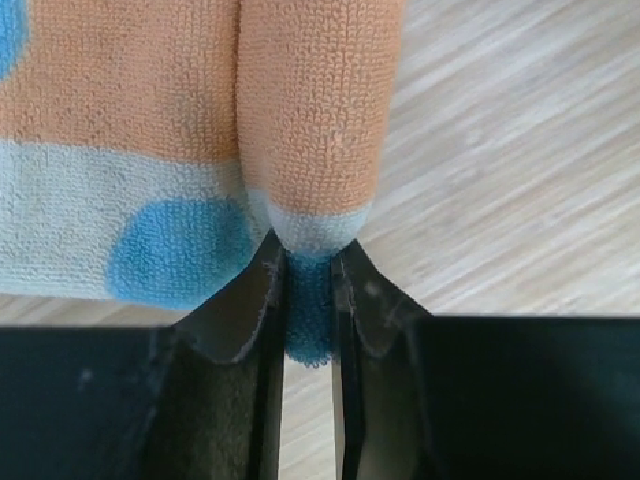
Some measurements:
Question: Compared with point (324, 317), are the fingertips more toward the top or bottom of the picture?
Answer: Top

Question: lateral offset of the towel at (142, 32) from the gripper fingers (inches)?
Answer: Left by 1.6 inches

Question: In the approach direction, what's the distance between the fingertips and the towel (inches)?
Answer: 1.2 inches

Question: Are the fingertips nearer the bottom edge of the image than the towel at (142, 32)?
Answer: Yes

